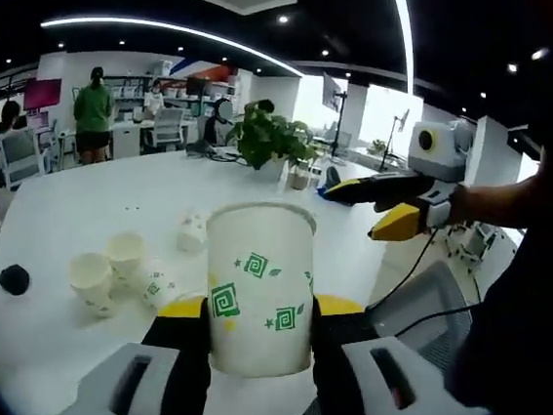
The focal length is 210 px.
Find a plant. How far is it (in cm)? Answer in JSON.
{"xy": [265, 137], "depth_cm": 76.7}
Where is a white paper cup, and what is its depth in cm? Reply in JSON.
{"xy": [127, 245], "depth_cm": 27.6}
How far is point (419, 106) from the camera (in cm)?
365.7
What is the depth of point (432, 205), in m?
0.14
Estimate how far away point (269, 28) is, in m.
3.12
